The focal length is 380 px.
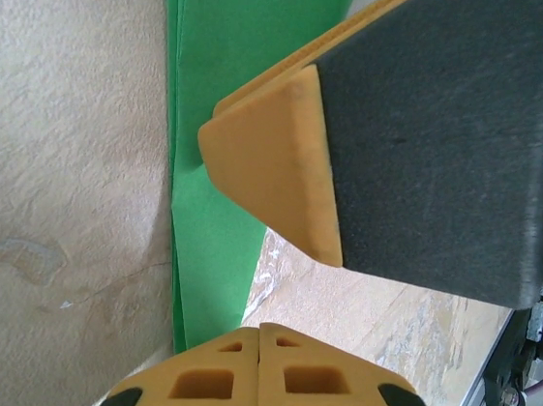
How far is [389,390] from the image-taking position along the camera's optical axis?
0.062 metres

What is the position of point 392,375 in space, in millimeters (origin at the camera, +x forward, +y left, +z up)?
(67, -21, -31)

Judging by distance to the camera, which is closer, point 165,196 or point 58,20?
point 58,20

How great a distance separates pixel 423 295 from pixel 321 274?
0.094m

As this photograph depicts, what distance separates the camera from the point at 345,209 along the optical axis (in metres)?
0.066

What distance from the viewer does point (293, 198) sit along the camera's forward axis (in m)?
0.069

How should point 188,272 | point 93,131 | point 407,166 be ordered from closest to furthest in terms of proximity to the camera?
1. point 407,166
2. point 93,131
3. point 188,272

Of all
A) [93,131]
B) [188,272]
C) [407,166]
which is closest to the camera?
[407,166]

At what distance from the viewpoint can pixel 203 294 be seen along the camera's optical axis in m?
0.103

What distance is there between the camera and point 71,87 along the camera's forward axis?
7.4 cm

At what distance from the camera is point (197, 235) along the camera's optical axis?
0.327 ft

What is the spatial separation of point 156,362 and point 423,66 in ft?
0.300

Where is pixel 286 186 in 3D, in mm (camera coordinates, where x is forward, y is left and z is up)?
(68, -3, 3)

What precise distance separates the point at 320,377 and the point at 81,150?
0.067 metres

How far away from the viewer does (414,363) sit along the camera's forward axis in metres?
0.213

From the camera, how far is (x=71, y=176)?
0.077 meters

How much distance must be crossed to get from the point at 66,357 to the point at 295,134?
0.070 metres

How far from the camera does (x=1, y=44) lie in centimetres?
6.5

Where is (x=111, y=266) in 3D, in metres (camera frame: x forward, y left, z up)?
(0.086, 0.037, -0.015)

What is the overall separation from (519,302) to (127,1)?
9.3 cm

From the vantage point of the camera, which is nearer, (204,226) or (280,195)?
(280,195)

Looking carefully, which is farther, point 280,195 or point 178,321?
point 178,321

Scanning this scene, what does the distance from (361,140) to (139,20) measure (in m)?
0.058
